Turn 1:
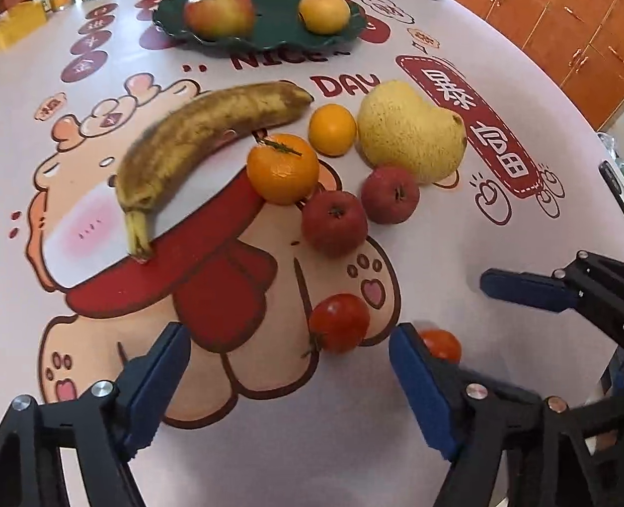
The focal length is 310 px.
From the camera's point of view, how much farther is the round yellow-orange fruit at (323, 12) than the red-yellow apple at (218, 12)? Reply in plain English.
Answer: Along the optical axis, the round yellow-orange fruit at (323, 12) lies beyond the red-yellow apple at (218, 12) by 4.5 cm.
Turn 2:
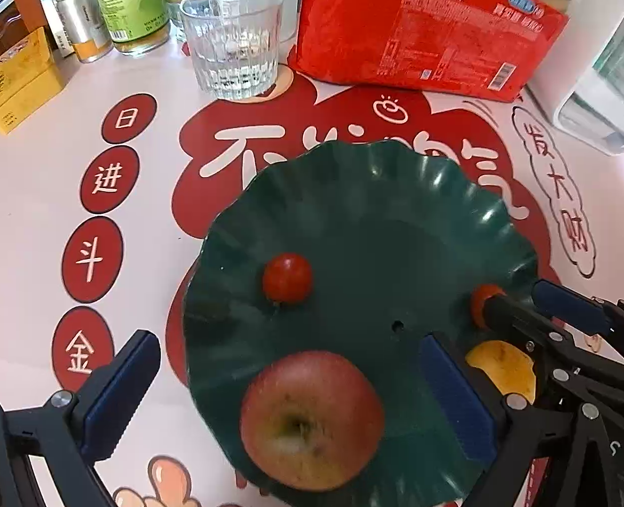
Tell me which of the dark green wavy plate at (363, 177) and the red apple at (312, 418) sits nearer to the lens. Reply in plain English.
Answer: Comparing the dark green wavy plate at (363, 177) and the red apple at (312, 418), the smaller distance from the camera belongs to the red apple.
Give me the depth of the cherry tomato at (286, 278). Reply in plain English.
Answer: The z-distance from the camera to the cherry tomato at (286, 278) is 16.3 cm.
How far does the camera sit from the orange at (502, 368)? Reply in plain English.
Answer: The camera is separated from the orange at (502, 368) by 13.4 cm.
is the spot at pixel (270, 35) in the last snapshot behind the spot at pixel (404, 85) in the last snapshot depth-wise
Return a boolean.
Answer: false
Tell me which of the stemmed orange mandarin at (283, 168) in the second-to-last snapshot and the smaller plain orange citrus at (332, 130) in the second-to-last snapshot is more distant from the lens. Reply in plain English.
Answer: Between the stemmed orange mandarin at (283, 168) in the second-to-last snapshot and the smaller plain orange citrus at (332, 130) in the second-to-last snapshot, the object deeper in the scene is the smaller plain orange citrus.
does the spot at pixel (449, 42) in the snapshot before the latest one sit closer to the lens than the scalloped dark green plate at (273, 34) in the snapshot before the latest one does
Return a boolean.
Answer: false
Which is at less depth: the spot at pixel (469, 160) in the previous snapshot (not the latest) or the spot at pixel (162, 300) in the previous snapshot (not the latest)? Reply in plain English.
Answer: Of the spot at pixel (162, 300) in the previous snapshot (not the latest) and the spot at pixel (469, 160) in the previous snapshot (not the latest), the one nearer the lens is the spot at pixel (162, 300) in the previous snapshot (not the latest).
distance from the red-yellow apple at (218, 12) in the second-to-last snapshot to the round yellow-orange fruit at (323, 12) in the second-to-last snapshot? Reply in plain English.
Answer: The vector from the red-yellow apple at (218, 12) in the second-to-last snapshot to the round yellow-orange fruit at (323, 12) in the second-to-last snapshot has a length of 10.7 cm.
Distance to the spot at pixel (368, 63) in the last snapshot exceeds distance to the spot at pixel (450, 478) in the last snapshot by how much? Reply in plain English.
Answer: Along the optical axis, the spot at pixel (368, 63) in the last snapshot is offset behind the spot at pixel (450, 478) in the last snapshot by 9.3 cm.
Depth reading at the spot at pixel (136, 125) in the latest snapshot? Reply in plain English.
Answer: The depth of the spot at pixel (136, 125) in the latest snapshot is 22.0 cm.
